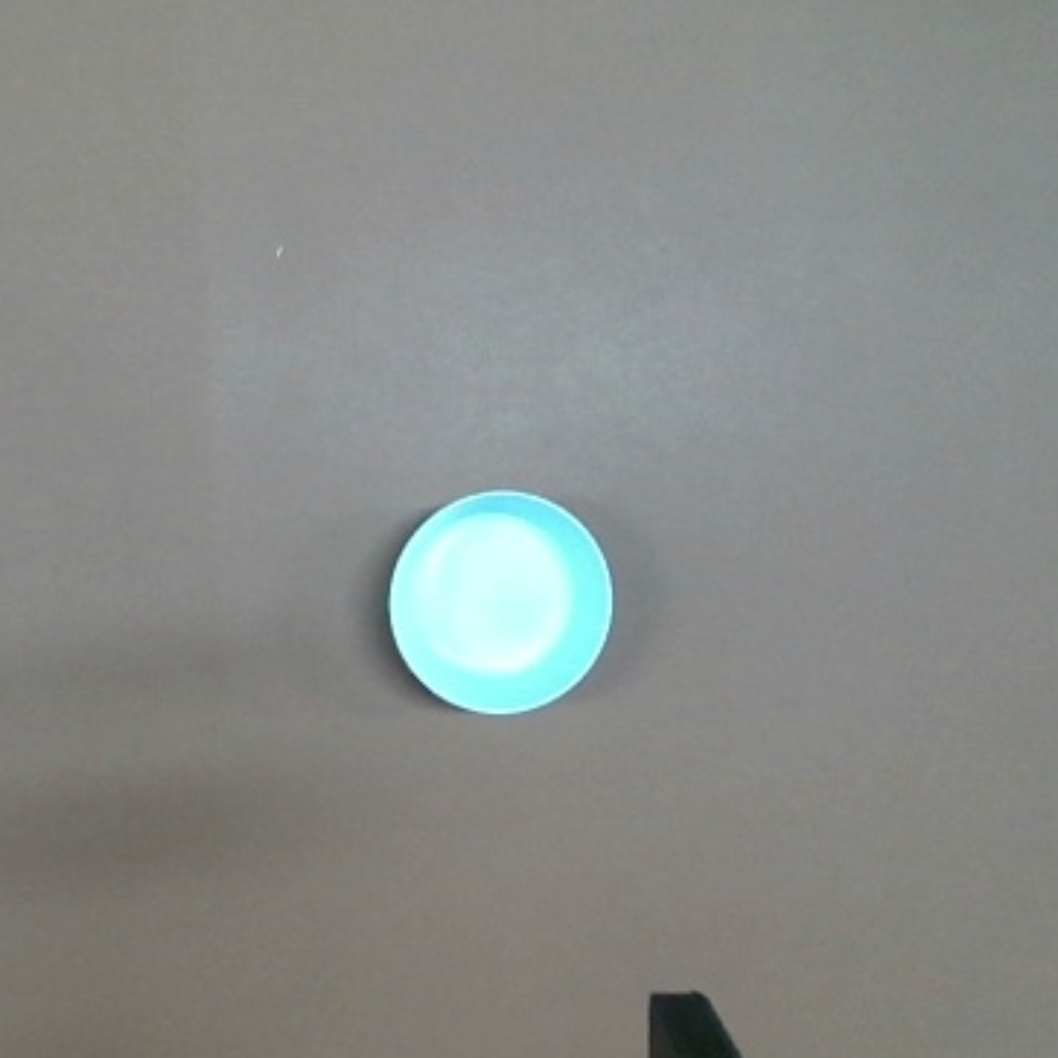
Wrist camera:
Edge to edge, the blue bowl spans 0.123m.
